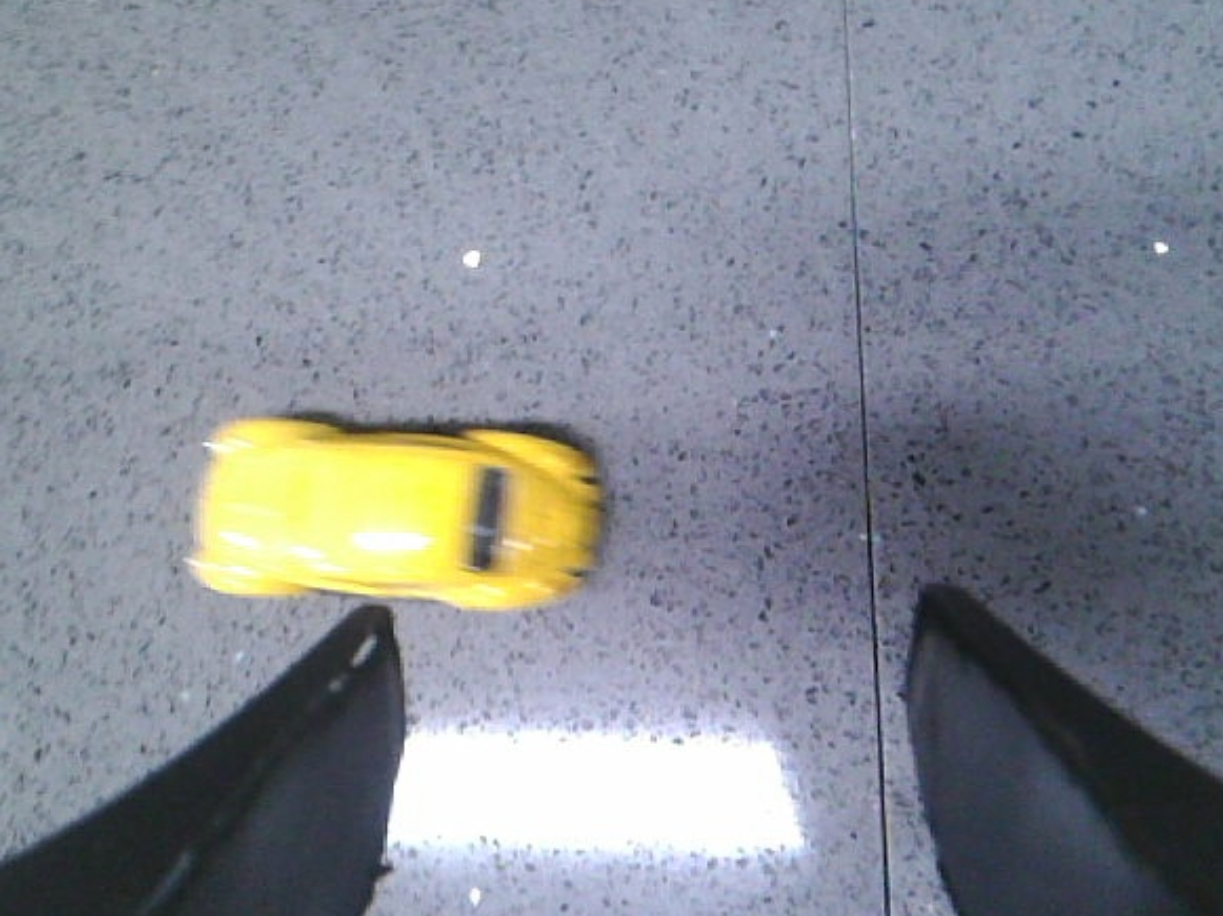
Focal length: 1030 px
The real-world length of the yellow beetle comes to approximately 105 millimeters.
